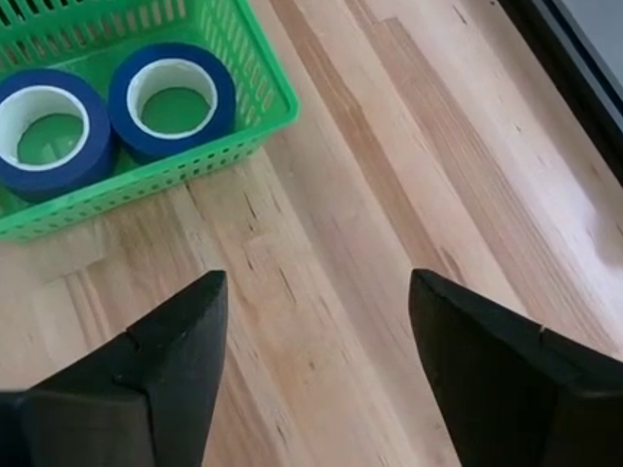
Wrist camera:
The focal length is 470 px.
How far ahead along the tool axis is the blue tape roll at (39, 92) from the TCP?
Ignoring sideways offset, the blue tape roll at (39, 92) is ahead of the fingertips along the gripper's axis by 5 in.

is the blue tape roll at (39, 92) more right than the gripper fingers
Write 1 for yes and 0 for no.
0

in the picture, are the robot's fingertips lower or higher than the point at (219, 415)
In the picture, the robot's fingertips appear higher than the point at (219, 415).

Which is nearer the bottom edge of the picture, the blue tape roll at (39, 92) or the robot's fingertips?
The robot's fingertips are nearer the bottom of the picture than the blue tape roll at (39, 92).

